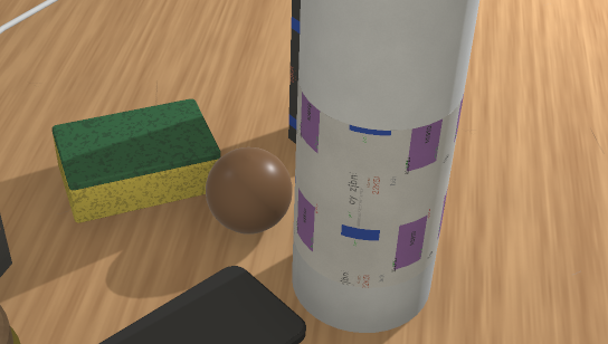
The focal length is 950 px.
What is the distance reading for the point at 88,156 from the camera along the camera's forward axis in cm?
63.5

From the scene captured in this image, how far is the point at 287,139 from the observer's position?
713mm

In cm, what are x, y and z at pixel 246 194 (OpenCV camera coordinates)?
(-3.6, 1.4, 59.7)

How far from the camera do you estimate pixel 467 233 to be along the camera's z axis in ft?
2.103

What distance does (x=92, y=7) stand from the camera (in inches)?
33.26

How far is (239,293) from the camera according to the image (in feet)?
1.916

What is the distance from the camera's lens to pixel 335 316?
1.869ft

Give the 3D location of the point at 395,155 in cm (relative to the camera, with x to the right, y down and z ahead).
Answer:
(4.6, -0.8, 48.4)

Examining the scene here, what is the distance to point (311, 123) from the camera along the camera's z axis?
0.495 meters

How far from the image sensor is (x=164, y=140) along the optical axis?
650mm

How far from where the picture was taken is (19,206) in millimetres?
649

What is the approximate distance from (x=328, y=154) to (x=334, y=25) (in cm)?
7.8

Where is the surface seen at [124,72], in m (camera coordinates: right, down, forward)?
(-0.144, -0.081, 0.771)
